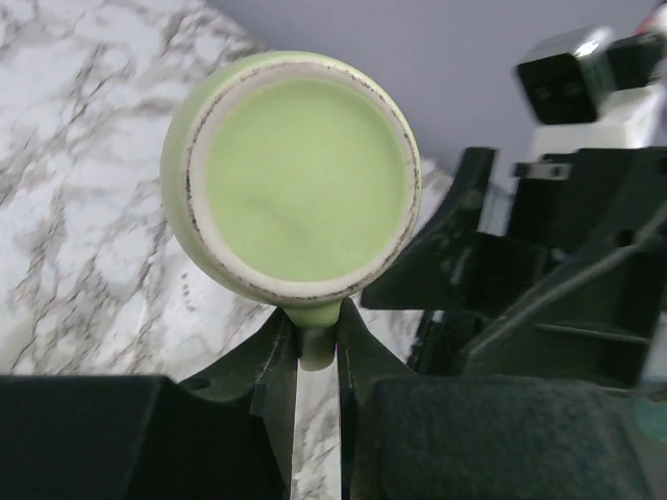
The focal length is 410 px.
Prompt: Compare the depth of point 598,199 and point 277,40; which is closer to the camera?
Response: point 598,199

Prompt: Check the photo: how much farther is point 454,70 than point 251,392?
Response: approx. 49.8cm

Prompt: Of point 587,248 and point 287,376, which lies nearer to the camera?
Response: point 287,376

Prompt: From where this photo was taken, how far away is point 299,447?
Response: approx. 41.2cm

